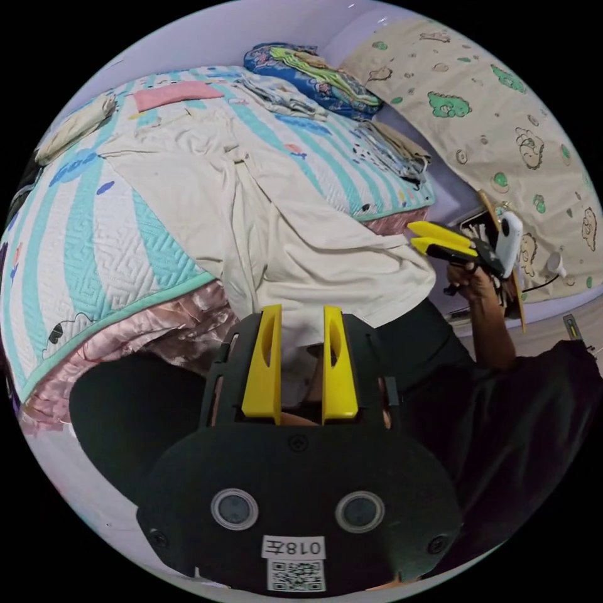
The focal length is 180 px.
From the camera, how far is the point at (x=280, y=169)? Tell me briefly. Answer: Looks like 0.458 meters.
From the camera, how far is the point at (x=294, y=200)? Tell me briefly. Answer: Looks like 0.441 meters.
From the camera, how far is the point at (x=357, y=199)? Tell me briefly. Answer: Looks like 0.625 meters.
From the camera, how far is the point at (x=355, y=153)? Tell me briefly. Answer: Looks like 0.815 meters.
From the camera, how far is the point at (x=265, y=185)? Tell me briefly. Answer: Looks like 0.408 meters.
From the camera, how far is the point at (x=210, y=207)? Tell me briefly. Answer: Looks like 0.332 meters.
